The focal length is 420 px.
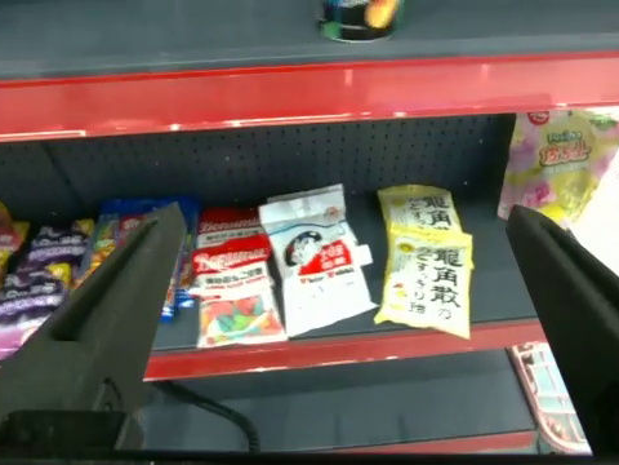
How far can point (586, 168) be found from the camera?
0.679m

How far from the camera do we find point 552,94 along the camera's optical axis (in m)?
0.319

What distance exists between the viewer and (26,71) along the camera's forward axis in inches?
11.35

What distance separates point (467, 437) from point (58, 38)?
956 mm

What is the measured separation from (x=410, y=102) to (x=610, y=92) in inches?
6.18

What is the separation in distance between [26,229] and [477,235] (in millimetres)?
781

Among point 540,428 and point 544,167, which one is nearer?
point 544,167

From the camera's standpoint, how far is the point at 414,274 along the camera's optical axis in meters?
0.645

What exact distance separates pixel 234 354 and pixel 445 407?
1.812 feet

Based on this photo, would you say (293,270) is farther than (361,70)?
Yes

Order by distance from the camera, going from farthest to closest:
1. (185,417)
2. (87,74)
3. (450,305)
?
(185,417)
(450,305)
(87,74)

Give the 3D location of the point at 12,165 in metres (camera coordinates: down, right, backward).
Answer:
(-0.109, -0.489, -0.692)

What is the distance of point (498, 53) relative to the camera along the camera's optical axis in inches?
11.97

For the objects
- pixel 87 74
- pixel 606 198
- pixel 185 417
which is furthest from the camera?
pixel 185 417

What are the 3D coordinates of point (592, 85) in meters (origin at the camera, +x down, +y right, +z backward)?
(-0.111, 0.214, -0.318)

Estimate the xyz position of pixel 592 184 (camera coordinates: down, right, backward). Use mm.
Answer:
(-80, 465, -693)

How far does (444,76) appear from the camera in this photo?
12.06 inches

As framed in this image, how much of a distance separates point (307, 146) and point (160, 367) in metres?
0.410

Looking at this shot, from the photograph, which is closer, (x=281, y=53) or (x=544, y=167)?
(x=281, y=53)

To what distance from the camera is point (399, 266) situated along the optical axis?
65.7 centimetres

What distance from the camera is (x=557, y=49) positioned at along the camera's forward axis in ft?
1.003

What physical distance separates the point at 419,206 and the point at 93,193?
1.875 feet

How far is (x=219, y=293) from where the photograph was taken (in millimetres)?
622
